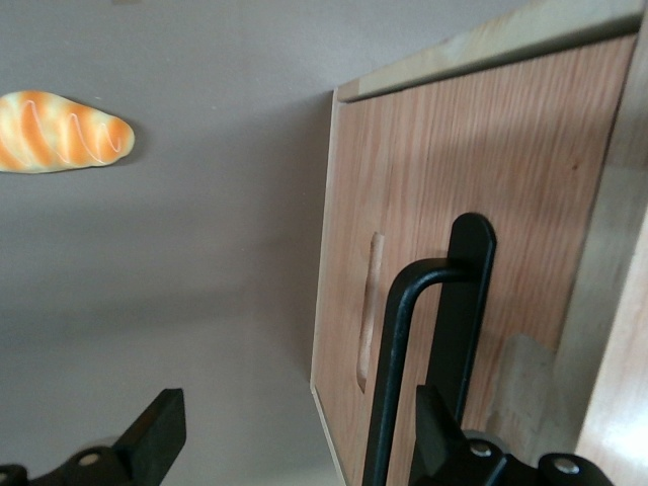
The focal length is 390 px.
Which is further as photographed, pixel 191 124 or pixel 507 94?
pixel 191 124

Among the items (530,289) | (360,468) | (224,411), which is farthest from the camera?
(224,411)

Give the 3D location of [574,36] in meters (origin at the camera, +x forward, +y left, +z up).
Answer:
(0.114, -0.072, 0.062)

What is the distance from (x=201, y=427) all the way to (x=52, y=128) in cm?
34.3

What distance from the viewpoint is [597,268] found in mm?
107

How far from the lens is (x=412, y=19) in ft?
1.257

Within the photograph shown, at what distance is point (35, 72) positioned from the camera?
322mm

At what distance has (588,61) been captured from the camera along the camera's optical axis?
4.36 inches

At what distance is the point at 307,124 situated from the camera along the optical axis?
387mm

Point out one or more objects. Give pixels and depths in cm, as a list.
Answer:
- roll [61,132]: 31.0 cm
- long black handle [391,365]: 17.9 cm

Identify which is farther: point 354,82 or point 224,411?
point 224,411

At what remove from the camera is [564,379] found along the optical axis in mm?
118

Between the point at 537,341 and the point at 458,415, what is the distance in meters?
0.061

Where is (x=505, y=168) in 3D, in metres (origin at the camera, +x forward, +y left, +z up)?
(0.145, -0.066, 0.030)

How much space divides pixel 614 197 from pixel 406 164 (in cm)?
13.4

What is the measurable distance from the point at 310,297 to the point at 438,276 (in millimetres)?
288

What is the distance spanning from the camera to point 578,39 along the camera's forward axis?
0.114 m

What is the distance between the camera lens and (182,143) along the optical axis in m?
0.364
